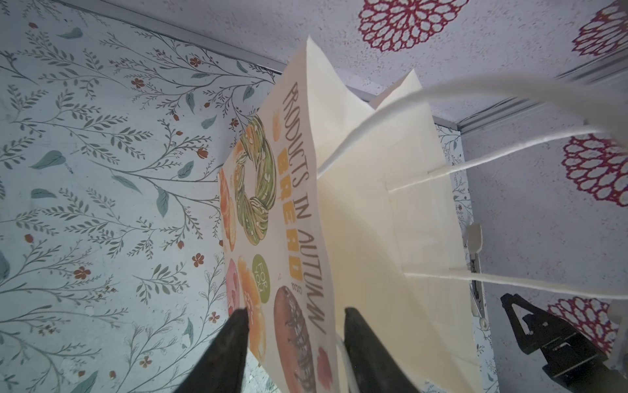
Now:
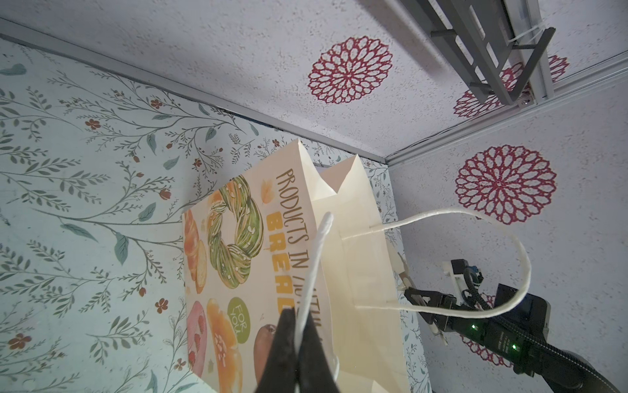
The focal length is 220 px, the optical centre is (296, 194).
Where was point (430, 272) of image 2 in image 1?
[512, 264]
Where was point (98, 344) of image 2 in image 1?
[143, 286]
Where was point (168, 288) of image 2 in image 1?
[204, 244]
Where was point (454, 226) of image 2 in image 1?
[555, 210]
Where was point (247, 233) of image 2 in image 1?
[264, 182]
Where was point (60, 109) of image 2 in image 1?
[110, 69]
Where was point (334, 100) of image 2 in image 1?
[391, 47]
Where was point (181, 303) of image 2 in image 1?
[216, 260]
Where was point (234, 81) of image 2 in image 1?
[273, 33]
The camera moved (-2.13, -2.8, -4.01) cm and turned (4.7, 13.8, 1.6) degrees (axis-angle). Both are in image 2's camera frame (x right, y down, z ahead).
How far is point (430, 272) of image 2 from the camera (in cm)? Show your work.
In image 1: (512, 264)
Lens distortion: small
With the camera's turn undone = (512, 264) rotated by (-4.7, -13.8, -1.6) degrees = (432, 266)
Shift in y = 266 − 272 = -6 px, too small to triangulate
Depth ≈ 73.8 cm
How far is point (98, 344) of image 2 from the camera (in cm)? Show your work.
In image 1: (143, 286)
Lens distortion: small, but non-square pixels can throw off triangulation
Depth ≈ 26.1 cm
